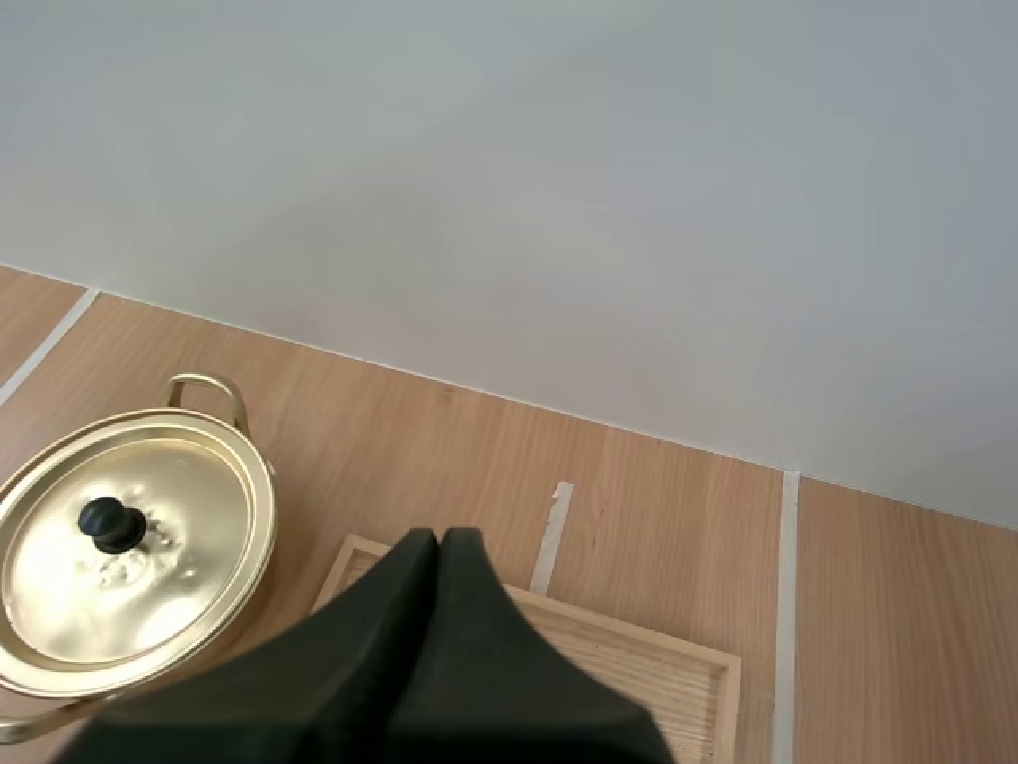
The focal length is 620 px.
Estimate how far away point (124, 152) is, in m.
0.392
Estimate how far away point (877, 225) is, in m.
0.287
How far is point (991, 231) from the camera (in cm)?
27.4
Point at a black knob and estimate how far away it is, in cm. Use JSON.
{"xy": [115, 526], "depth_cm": 32.9}
